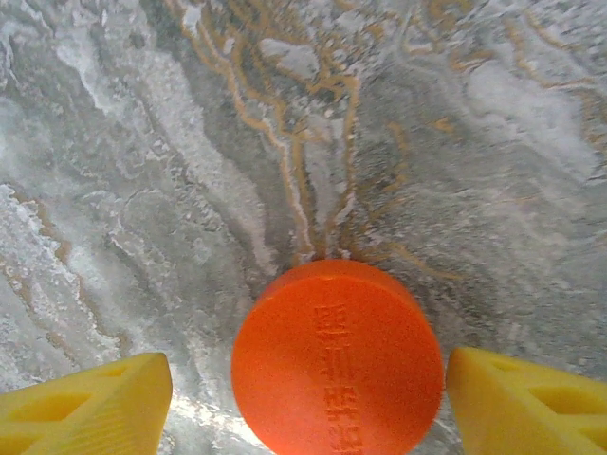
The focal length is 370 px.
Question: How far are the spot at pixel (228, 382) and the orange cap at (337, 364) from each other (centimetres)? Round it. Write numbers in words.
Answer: four centimetres

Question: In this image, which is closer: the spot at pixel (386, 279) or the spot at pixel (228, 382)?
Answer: the spot at pixel (386, 279)

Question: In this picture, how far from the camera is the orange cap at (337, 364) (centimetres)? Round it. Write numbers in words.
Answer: eight centimetres

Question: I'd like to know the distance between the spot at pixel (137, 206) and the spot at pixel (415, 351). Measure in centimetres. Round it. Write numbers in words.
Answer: eight centimetres

